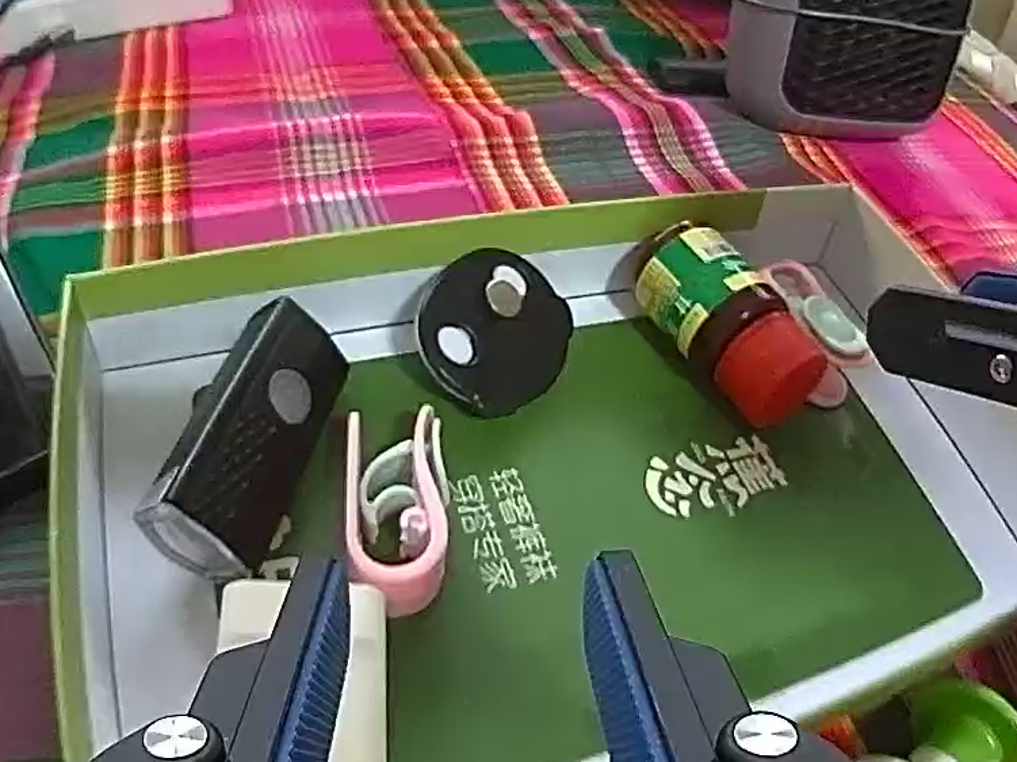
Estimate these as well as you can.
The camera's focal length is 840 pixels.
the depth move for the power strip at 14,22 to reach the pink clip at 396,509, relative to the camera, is closer
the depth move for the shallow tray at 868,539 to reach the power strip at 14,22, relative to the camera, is farther
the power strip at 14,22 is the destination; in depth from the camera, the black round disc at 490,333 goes farther
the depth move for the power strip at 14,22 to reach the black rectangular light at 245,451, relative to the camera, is closer
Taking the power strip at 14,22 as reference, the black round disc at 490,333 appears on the right side in the photo.
